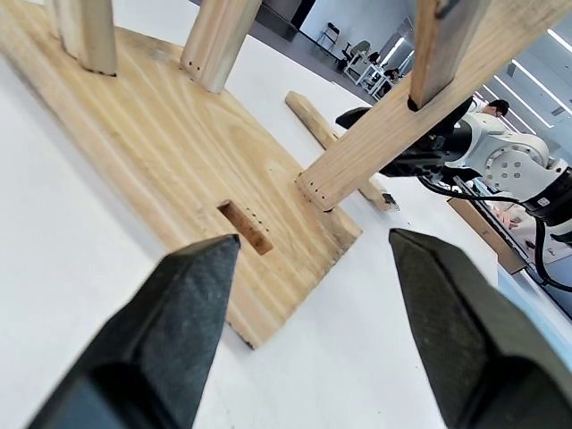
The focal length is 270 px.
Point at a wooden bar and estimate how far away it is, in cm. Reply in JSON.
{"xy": [223, 22], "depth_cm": 21.8}
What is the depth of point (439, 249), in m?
0.072
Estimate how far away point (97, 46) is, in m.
0.163
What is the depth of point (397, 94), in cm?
20.1
